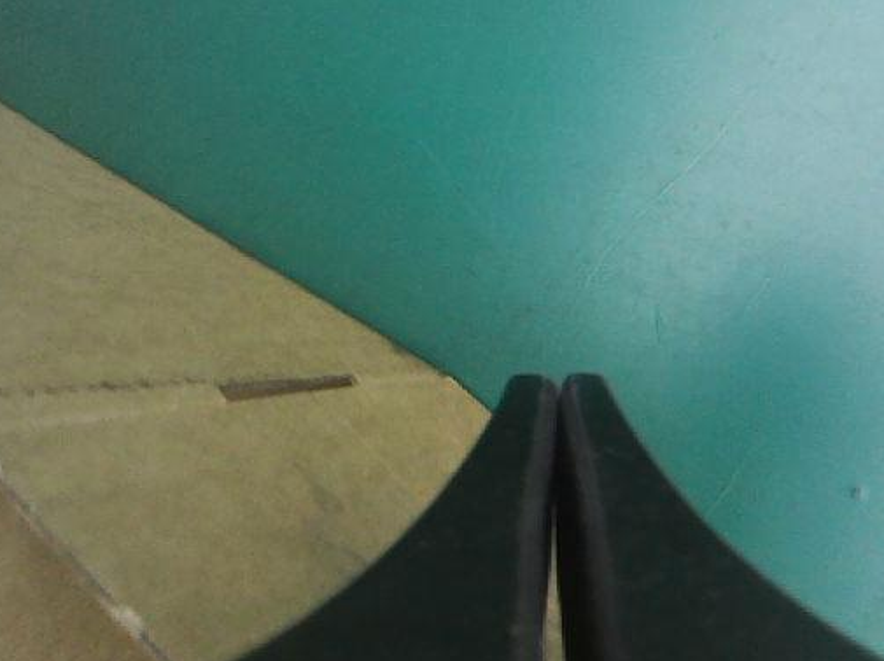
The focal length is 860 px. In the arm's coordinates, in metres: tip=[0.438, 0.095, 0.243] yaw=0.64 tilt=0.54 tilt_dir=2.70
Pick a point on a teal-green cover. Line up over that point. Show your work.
Teal-green cover: at (713, 119)
Spot straight below the gripper: (683, 366)
Offset right in the picture ≈ 0.009 m
Offset up in the picture ≈ 0.078 m
Picture right, in the arm's axes = (cos(yaw), sin(yaw)) = (cos(0.64), sin(0.64)) = (0.802, 0.597)
Picture up, in the arm's axes = (-sin(yaw), cos(yaw)) = (-0.597, 0.802)
Move = offset right · picture right + offset up · picture up = 0.009 · (0.802, 0.597) + 0.078 · (-0.597, 0.802) = (-0.039, 0.068) m
Target = tip + move = (0.438, 0.095) + (-0.039, 0.068) = (0.399, 0.163) m
Length of the move = √((-0.039)² + 0.068²) = 0.078 m
Lined up before moving (within 0.02 m)? 0.078 ≥ 0.02, so no
